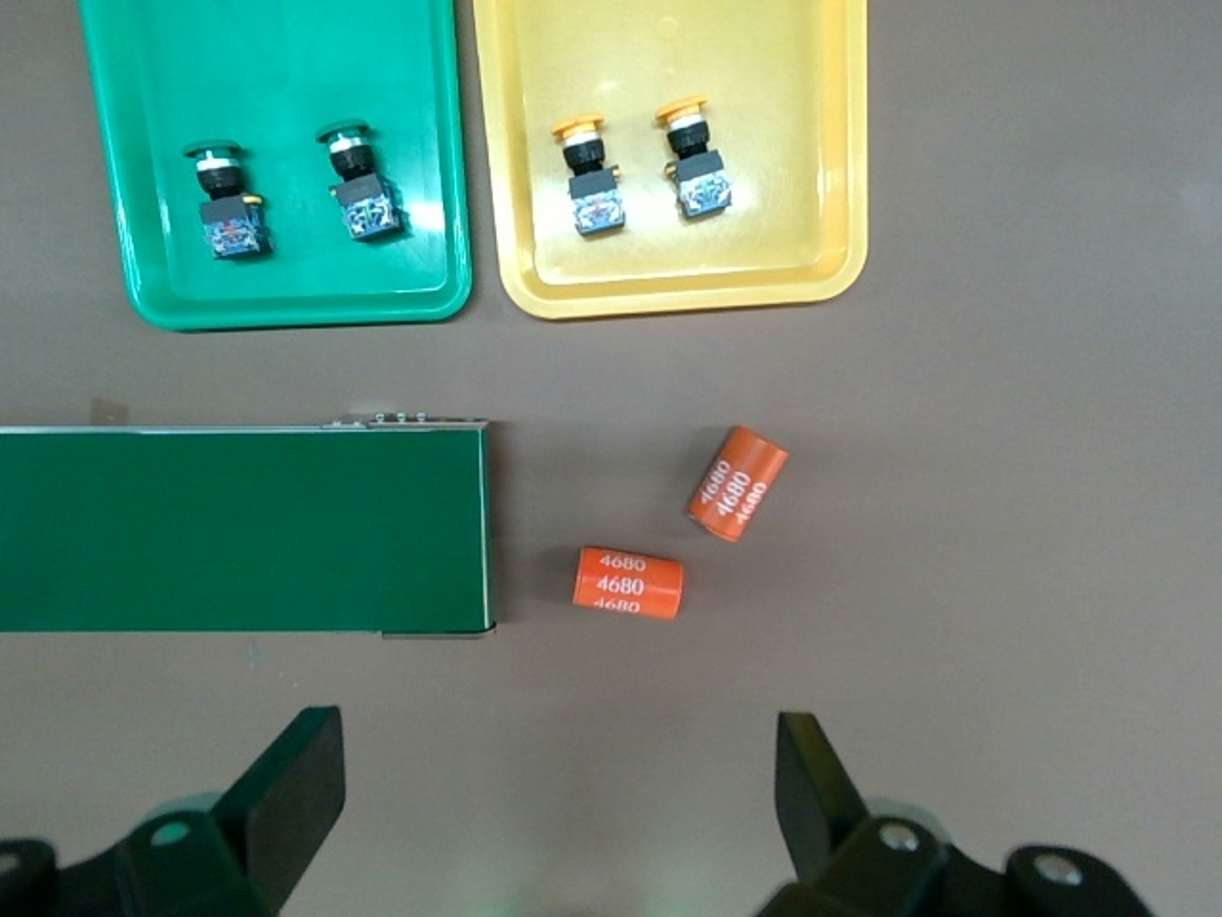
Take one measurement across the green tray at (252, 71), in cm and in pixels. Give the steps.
Real size ~ 25.2 cm
Edges: (108, 166), (461, 153)
Apparent size = sqrt((461 - 108)**2 + (166 - 153)**2) = 353 px
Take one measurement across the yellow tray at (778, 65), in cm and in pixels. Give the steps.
Real size ~ 26.7 cm
Edges: (489, 159), (865, 159)
Apparent size = 865 - 489 = 376 px
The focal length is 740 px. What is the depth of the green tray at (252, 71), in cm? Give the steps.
Depth = focal length * real size / apparent size = 740 * 25.2 / 353 = 52.8 cm
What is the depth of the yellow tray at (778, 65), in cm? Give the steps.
Depth = focal length * real size / apparent size = 740 * 26.7 / 376 = 52.5 cm
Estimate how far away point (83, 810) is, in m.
0.644
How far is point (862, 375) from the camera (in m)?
0.572
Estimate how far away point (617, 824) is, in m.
0.649
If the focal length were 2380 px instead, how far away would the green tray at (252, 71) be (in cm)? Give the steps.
Depth = focal length * real size / apparent size = 2380 * 25.2 / 353 = 169.9 cm
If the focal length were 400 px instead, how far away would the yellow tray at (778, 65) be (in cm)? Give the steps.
Depth = focal length * real size / apparent size = 400 * 26.7 / 376 = 28.4 cm
